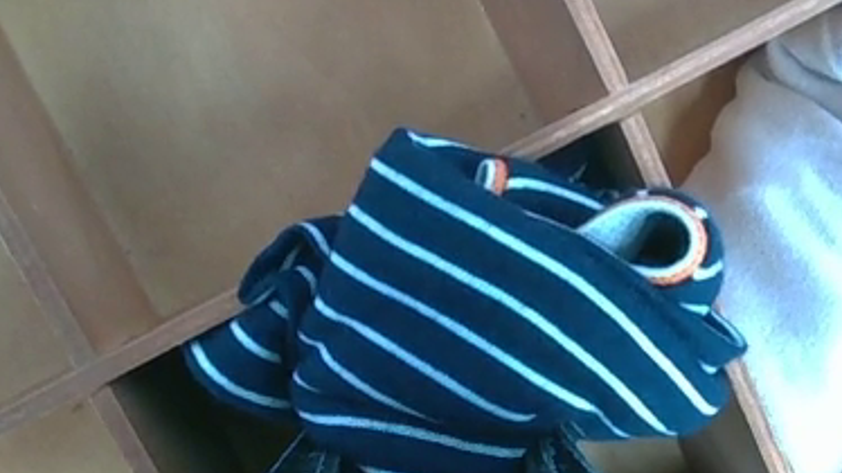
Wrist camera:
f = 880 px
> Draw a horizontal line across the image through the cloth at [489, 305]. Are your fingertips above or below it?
below
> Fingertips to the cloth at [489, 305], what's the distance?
0.033 m
